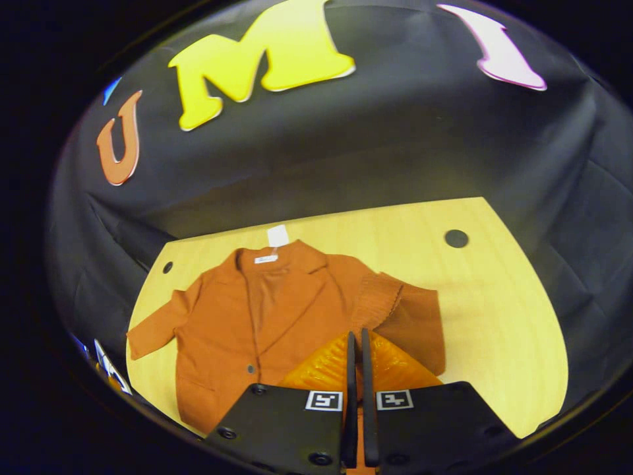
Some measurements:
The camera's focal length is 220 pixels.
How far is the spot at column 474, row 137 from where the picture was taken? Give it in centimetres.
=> 29.6
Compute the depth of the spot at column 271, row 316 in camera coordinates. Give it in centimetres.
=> 36.4
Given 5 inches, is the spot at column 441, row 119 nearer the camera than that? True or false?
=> false
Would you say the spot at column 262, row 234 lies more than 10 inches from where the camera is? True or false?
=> true
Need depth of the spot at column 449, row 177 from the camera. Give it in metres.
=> 0.397
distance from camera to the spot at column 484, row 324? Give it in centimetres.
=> 23.3
